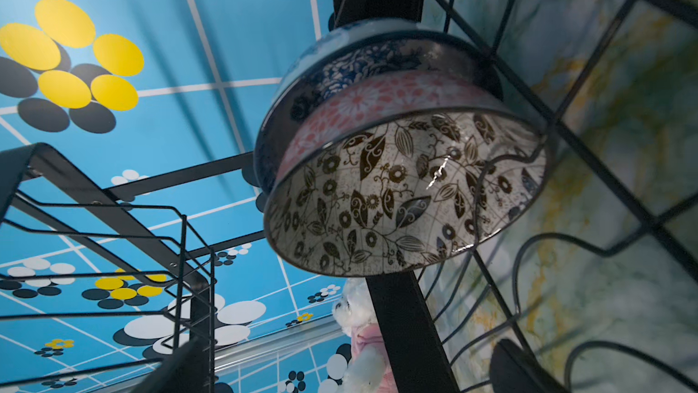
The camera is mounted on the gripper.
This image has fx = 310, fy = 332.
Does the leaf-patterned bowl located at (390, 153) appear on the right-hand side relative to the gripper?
Yes.

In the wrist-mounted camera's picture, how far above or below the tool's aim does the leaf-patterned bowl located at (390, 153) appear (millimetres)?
In the end effector frame, the vertical misalignment between the approach axis and the leaf-patterned bowl located at (390, 153) is 27 millimetres up.

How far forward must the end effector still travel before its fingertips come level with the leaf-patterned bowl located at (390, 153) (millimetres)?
The approach-axis offset between the TCP and the leaf-patterned bowl located at (390, 153) is 94 millimetres.

